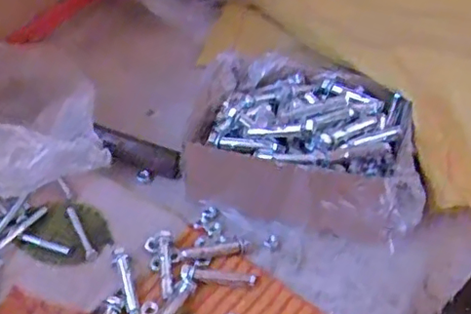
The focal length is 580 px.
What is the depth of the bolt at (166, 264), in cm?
45.1
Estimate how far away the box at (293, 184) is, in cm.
49.3
